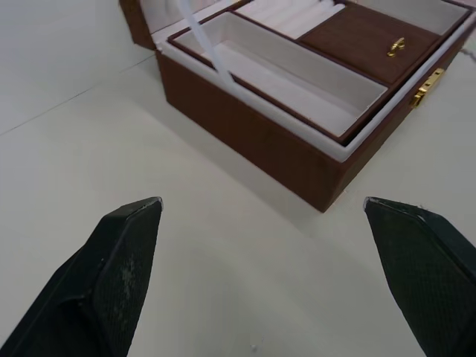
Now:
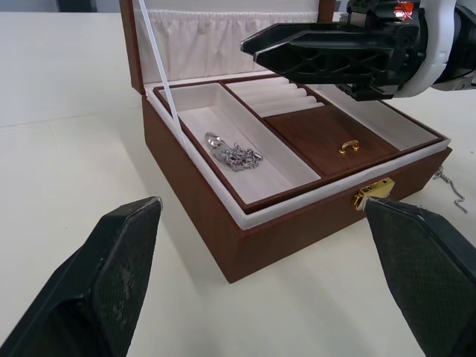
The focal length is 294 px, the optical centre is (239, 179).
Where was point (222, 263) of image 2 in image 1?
[312, 197]
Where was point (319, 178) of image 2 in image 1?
[386, 88]
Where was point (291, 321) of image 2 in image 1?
hidden
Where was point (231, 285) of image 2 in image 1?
[324, 214]
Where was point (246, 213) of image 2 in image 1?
[344, 146]
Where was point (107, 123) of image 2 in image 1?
[112, 92]
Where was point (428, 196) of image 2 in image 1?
[456, 74]
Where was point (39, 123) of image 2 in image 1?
[40, 115]
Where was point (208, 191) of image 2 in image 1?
[288, 135]
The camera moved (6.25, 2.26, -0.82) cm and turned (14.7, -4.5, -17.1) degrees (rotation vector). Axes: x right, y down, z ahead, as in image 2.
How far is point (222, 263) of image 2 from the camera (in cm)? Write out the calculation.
In image 1: (312, 197)
Lens distortion: small
Corrected for the turn = (312, 197) rotated by (-14.7, 4.5, 17.1) degrees = (321, 303)
Shift in x = 321 - 222 = 99 px
Pixels from centre = 321 - 239 = 82 px
Depth = (focal length * move right - pixels from centre * move ahead) / shift = (294 * 6.25 - 82 * (-0.82)) / 99 = (1837.5 - (-67.24)) / 99 = 1904.74 / 99 = 19.2 cm
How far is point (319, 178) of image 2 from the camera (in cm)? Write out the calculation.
In image 1: (386, 88)
Lens distortion: small
Corrected for the turn = (386, 88) rotated by (-14.7, 4.5, 17.1) degrees = (421, 214)
Shift in x = 421 - 319 = 102 px
Pixels from centre = 421 - 239 = 182 px
Depth = (focal length * move right - pixels from centre * move ahead) / shift = (294 * 6.25 - 182 * (-0.82)) / 102 = (1837.5 - (-149.24)) / 102 = 1986.74 / 102 = 19.5 cm
